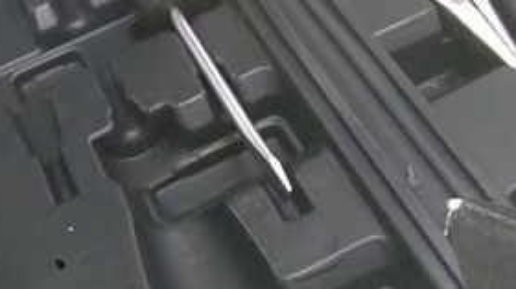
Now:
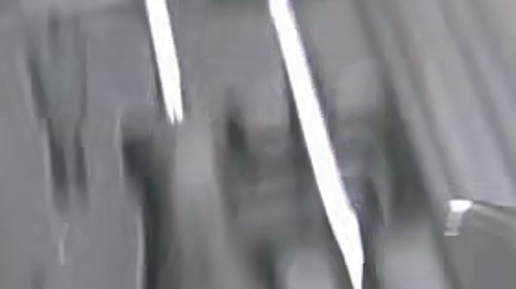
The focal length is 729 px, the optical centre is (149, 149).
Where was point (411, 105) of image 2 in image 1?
[293, 67]
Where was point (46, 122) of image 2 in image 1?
[32, 150]
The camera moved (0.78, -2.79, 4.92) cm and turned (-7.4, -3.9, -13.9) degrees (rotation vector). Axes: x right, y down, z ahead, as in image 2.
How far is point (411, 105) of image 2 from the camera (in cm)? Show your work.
In image 1: (293, 67)
Lens distortion: small
Without the rotation = (293, 67) rotated by (7.4, 3.9, 13.9) degrees = (376, 13)
Shift in y = 13 - 105 = -92 px
Pixels from centre = 13 - 149 = -136 px
Depth = (focal length * move down - pixels from centre * move ahead) / shift = (729 * (-2.79) - (-136) * 4.92) / (-92) = (-2033.91 - (-669.12)) / (-92) = -1364.79 / (-92) = 14.8 cm
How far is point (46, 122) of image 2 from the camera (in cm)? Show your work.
In image 1: (32, 150)
Lens distortion: small
Without the rotation = (32, 150) rotated by (7.4, 3.9, 13.9) degrees = (96, 34)
Shift in y = 34 - 122 = -88 px
Pixels from centre = 34 - 149 = -115 px
Depth = (focal length * move down - pixels from centre * move ahead) / shift = (729 * (-2.79) - (-115) * 4.92) / (-88) = (-2033.91 - (-565.8)) / (-88) = -1468.11 / (-88) = 16.7 cm
